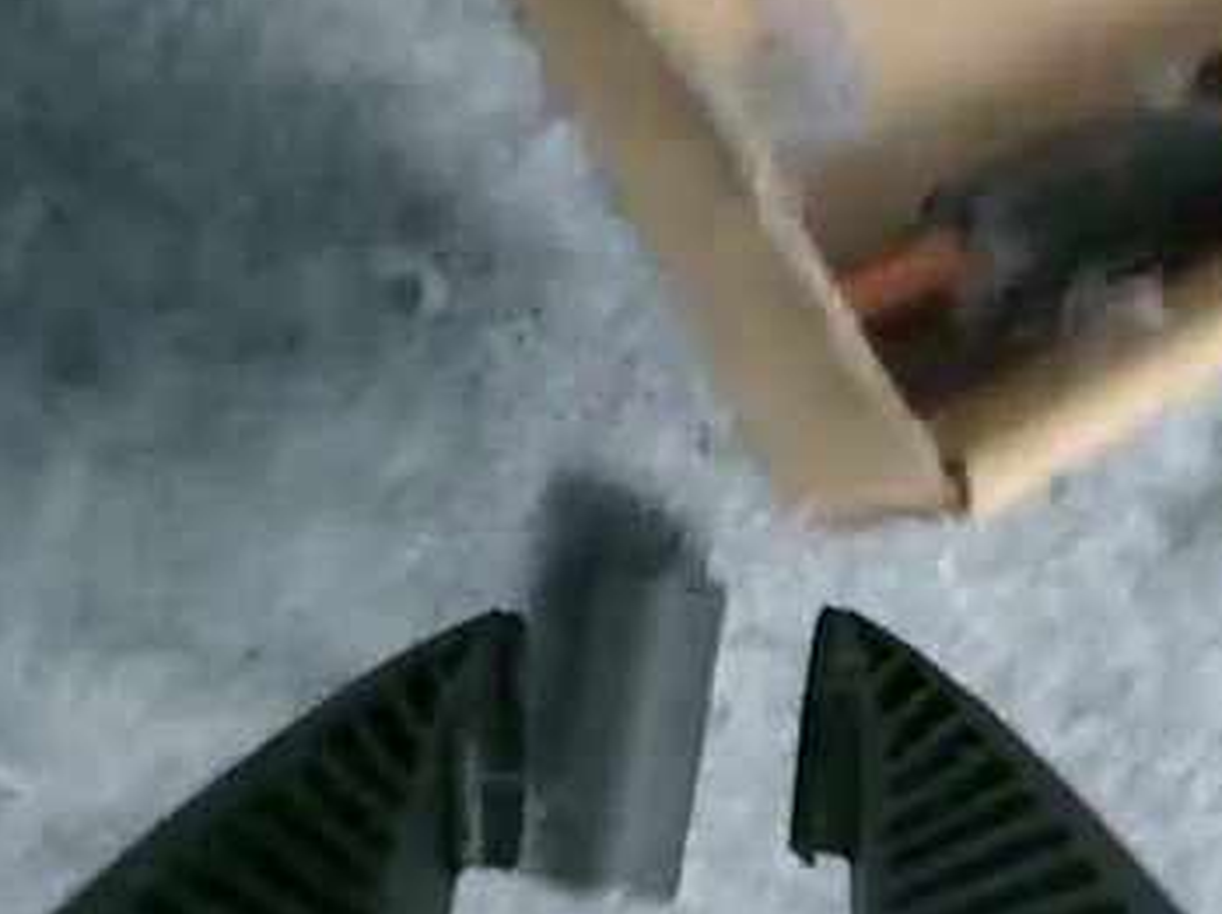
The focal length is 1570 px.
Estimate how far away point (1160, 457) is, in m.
0.200
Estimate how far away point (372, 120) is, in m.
0.184
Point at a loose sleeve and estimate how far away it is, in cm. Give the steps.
Pixel: (625, 751)
Endpoints: (596, 891), (640, 494)
Size in pixels = sqrt((640 - 596)^2 + (891 - 494)^2) = 399 px
Physical size: about 4.4 cm
Distance from the camera = focal length * physical size / size in pixels = 1570 * 4.4 / 399 = 17.3 cm
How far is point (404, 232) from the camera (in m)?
0.183
